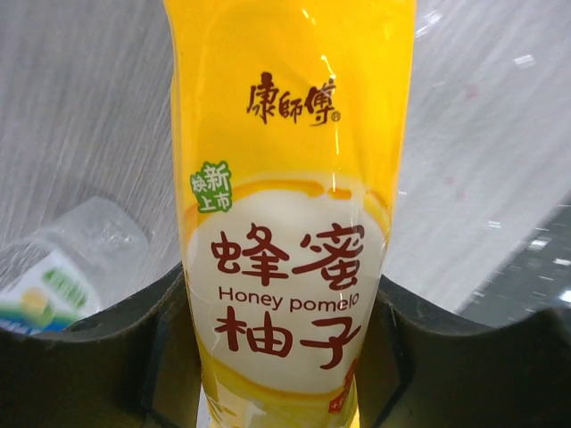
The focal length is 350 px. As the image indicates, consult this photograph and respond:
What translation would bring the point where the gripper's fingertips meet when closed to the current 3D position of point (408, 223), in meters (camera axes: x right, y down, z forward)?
(0.098, -0.012, 0.122)

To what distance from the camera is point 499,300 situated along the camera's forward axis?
298 mm

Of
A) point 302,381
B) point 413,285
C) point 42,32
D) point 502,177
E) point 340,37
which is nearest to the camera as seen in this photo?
point 340,37

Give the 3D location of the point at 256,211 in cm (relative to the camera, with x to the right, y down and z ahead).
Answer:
(-0.6, -0.1, 6.9)

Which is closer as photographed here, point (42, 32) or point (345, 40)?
point (345, 40)

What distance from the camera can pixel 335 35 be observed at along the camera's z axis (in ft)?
0.199

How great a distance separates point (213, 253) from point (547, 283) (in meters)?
0.322

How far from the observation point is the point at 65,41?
0.734 ft

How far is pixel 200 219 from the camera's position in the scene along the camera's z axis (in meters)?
0.074

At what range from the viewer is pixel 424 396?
0.066 m

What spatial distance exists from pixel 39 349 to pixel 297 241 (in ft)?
0.145

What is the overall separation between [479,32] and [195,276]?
0.788 ft

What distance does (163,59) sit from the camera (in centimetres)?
22.7

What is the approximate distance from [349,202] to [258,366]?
0.045 m

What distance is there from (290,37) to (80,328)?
0.229 feet

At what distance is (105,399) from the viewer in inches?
2.44

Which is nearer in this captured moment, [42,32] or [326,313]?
[326,313]

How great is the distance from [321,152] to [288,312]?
0.035 meters

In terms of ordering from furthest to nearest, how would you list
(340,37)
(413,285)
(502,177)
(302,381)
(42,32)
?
(413,285) → (502,177) → (42,32) → (302,381) → (340,37)

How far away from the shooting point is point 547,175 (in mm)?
256

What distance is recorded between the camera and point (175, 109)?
0.239ft

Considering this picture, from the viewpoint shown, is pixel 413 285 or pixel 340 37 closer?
pixel 340 37

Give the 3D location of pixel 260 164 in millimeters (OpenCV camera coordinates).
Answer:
(-5, -10, 67)

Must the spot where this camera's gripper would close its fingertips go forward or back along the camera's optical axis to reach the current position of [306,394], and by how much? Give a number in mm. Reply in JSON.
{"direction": "back", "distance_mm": 63}

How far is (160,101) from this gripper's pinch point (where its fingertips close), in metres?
0.154

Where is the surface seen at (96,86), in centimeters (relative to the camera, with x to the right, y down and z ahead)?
(-12.8, -8.7, 23.4)

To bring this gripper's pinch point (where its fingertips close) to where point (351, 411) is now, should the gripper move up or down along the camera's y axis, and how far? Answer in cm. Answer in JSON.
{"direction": "down", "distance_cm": 4.0}
